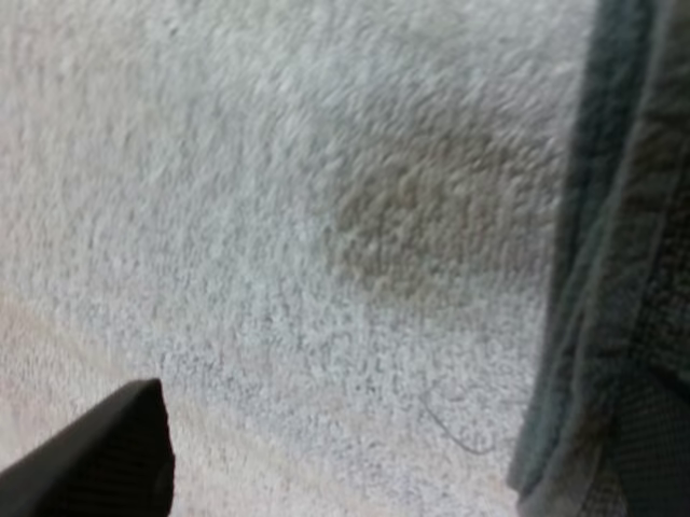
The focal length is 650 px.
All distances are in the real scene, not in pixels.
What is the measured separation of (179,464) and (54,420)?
0.066 meters

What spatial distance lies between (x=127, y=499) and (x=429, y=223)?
96mm

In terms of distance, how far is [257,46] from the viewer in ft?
0.543

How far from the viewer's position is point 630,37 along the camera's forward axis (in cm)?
12.6

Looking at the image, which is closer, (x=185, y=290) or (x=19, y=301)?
(x=185, y=290)

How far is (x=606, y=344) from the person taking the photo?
0.448ft

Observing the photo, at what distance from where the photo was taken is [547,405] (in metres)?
0.161

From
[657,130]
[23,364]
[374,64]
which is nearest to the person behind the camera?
[657,130]

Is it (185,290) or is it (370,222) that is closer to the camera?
(370,222)

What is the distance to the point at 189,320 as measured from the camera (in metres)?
0.211

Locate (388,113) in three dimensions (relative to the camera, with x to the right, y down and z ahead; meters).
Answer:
(0.008, -0.037, 0.155)

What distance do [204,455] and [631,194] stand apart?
0.167 m

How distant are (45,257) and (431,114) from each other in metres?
0.154

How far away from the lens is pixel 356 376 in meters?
0.188

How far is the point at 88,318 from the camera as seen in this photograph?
0.769 ft

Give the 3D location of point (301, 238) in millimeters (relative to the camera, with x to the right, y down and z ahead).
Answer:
(-14, -8, 180)

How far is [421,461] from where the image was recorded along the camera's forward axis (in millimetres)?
188

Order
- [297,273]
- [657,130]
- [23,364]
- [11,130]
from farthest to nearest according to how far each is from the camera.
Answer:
[23,364]
[11,130]
[297,273]
[657,130]

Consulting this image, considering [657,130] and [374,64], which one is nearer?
[657,130]

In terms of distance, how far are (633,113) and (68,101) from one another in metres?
0.160

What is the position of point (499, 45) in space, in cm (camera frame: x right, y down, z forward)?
(3.1, -4.7, 13.9)

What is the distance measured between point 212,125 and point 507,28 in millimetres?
83

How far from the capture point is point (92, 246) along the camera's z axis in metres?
0.220
